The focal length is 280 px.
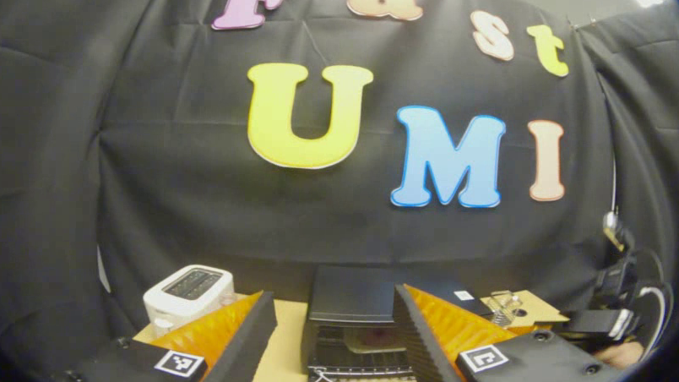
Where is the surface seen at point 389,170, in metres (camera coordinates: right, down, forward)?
(0.141, -0.064, 0.743)

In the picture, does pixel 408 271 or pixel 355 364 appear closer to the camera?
pixel 355 364

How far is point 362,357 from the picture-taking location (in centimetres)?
46.4

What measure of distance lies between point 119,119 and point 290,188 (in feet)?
2.105

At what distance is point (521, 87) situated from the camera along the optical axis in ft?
2.450

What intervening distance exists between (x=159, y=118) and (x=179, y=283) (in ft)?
1.831

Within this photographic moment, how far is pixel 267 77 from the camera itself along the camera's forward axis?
69.9 cm

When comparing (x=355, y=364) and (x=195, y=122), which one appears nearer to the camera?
(x=355, y=364)

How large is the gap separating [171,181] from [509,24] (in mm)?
1417

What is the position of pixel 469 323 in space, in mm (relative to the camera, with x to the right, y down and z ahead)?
(60, 70, 99)

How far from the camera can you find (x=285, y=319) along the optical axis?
0.676 metres

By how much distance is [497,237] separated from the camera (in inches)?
30.57

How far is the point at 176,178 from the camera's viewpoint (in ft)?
2.298

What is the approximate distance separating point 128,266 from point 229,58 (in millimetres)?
877

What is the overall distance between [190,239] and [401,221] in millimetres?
643

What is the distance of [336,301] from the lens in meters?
0.475

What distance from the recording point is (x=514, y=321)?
59.1cm

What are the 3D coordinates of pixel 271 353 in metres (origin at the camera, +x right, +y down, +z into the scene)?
(-0.151, 0.436, 0.510)

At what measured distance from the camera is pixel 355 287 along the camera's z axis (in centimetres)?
53.7

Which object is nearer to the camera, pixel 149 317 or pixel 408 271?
pixel 149 317

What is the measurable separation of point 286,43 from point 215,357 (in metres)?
0.873
